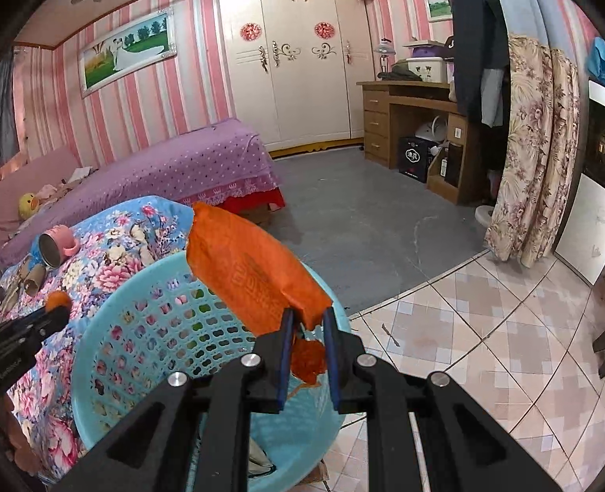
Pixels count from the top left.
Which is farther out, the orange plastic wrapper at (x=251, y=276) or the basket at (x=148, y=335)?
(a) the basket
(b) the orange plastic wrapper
(a) the basket
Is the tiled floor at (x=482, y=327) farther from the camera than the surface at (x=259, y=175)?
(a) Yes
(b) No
(b) No
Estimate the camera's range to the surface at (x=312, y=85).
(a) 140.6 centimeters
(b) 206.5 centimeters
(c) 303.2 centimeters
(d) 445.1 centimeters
(b) 206.5 centimeters
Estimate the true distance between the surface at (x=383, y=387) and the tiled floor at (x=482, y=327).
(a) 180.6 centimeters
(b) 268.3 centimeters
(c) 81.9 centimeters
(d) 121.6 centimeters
(c) 81.9 centimeters
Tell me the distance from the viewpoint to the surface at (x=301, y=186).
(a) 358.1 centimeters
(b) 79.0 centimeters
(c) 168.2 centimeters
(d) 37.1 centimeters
(c) 168.2 centimeters
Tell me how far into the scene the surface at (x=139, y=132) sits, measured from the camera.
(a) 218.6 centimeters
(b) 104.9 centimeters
(a) 218.6 centimeters
